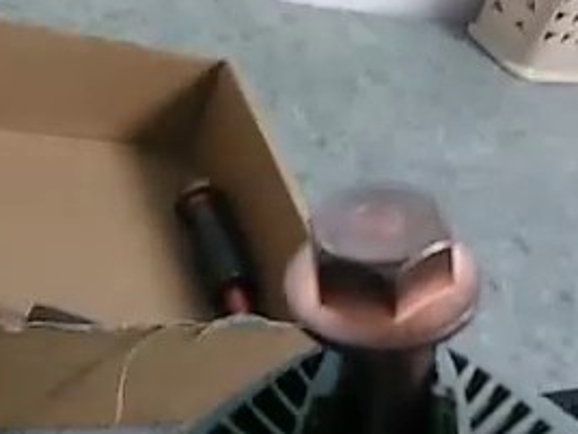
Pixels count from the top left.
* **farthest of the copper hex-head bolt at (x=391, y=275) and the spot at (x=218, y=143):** spot at (x=218, y=143)
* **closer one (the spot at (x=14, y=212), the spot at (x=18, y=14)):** spot at (x=14, y=212)
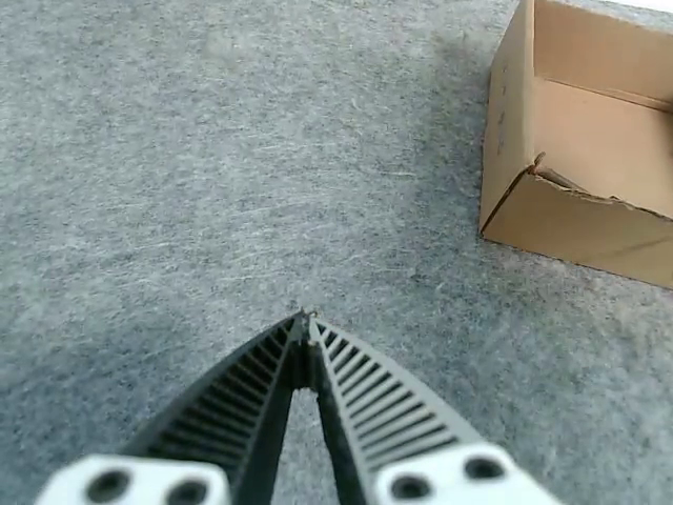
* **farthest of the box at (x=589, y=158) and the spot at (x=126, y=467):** box at (x=589, y=158)
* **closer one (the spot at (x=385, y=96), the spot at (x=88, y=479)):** spot at (x=88, y=479)
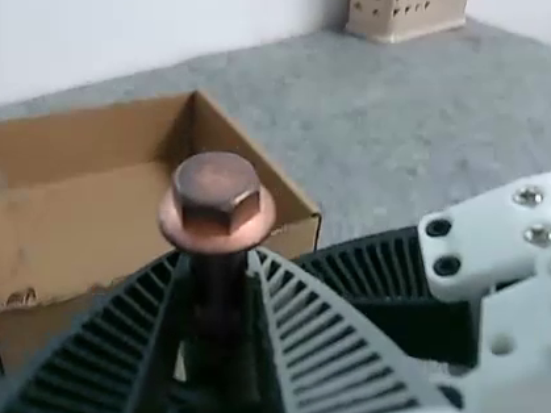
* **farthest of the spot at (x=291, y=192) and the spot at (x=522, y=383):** spot at (x=291, y=192)
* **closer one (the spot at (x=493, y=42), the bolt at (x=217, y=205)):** bolt at (x=217, y=205)
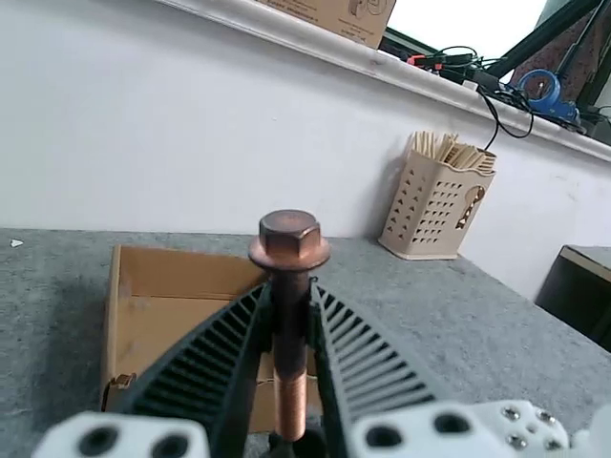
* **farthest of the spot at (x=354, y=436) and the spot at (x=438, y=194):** spot at (x=438, y=194)
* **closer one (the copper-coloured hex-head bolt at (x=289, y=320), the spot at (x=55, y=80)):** copper-coloured hex-head bolt at (x=289, y=320)
